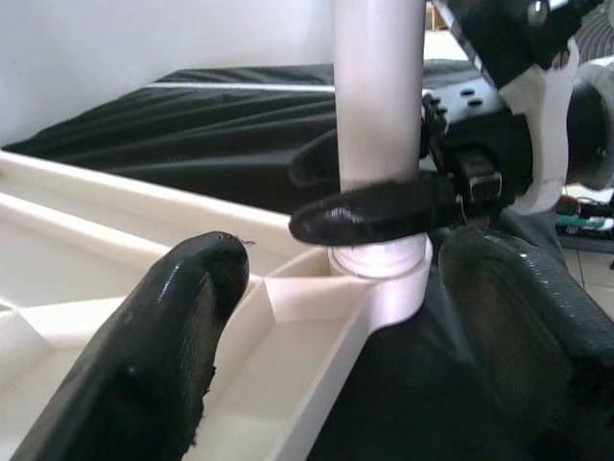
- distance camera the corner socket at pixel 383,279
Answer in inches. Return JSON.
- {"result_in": 7.9}
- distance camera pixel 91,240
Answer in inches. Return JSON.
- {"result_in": 12.1}
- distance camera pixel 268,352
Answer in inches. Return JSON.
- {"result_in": 8.3}
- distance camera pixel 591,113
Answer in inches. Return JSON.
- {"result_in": 5.7}
